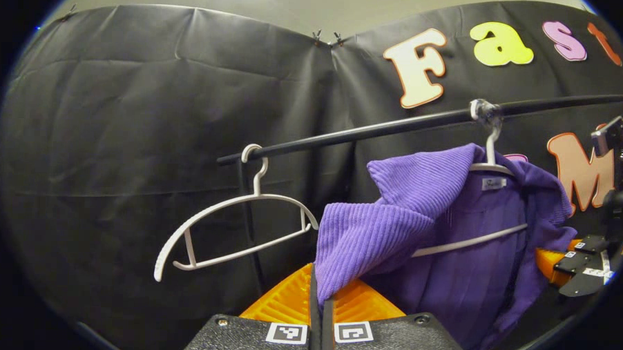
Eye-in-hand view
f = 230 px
the point at (x=468, y=134) range from camera (cm): 54.2
the point at (x=468, y=134) distance from the point at (x=233, y=137) (cm): 67.6
closer: the point at (x=233, y=137) or the point at (x=288, y=52): point at (x=233, y=137)
